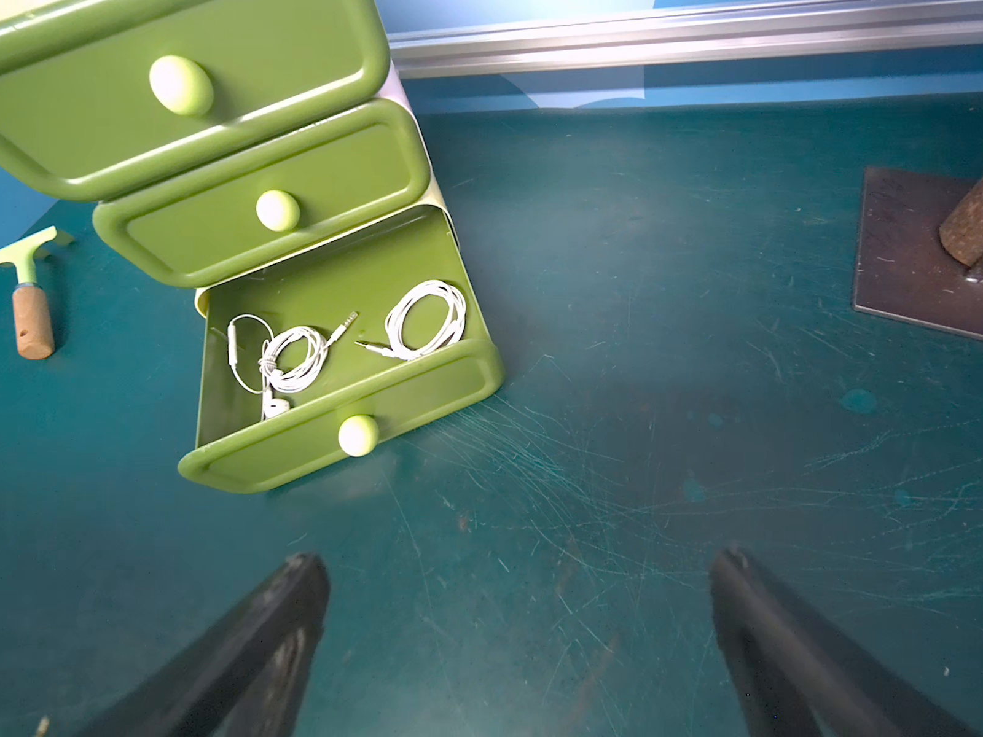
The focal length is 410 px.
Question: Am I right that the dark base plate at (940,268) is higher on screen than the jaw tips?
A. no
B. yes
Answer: B.

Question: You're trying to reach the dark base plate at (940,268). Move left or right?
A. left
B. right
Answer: B.

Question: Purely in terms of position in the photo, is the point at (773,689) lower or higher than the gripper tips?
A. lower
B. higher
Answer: A.

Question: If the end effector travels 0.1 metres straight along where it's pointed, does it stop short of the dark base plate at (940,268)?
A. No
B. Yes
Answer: B.

